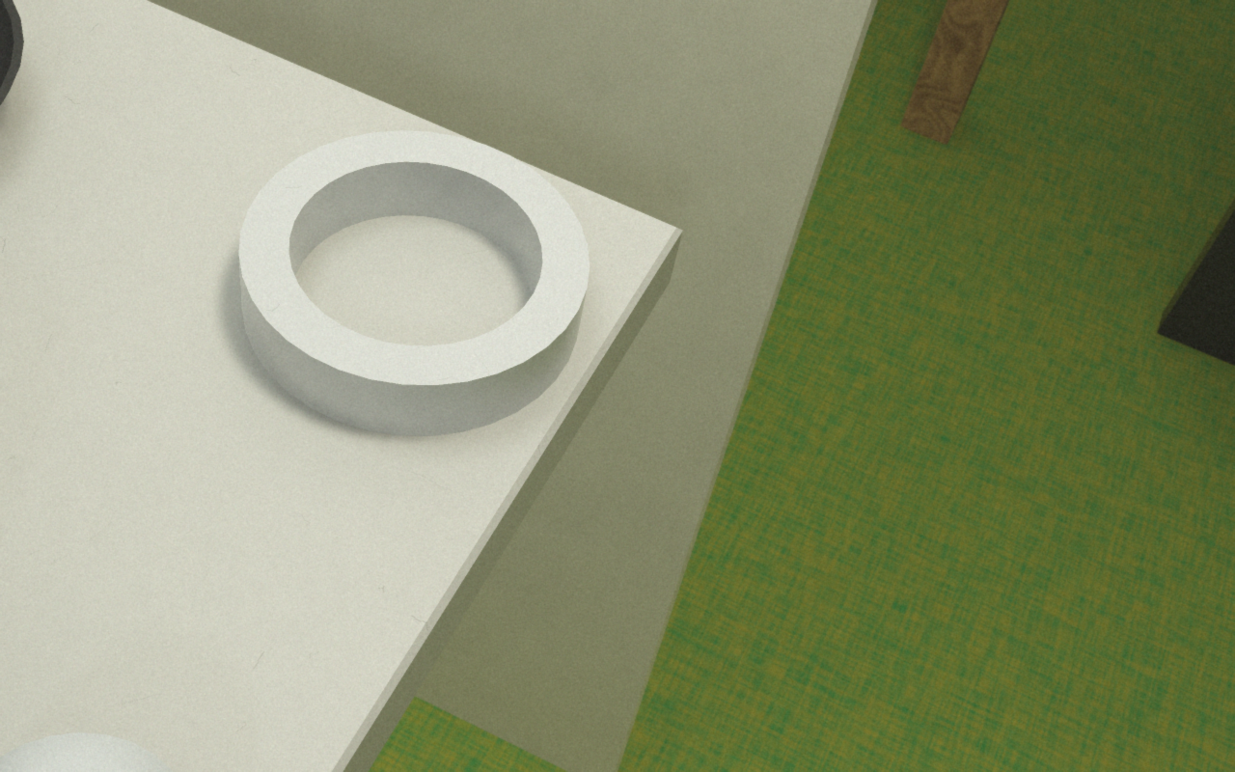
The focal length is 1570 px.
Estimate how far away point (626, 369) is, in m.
0.917
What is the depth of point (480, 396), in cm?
45.3
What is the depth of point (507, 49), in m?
0.786
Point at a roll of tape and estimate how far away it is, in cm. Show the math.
Position in the image: (397, 372)
Edge pixels: (240, 283), (587, 283)
Size in the image = 587 - 240 = 347 px
Real size ≈ 10.2 cm
Depth = focal length × real size / size in the image = 1570 × 10.2 / 347 = 46.1 cm
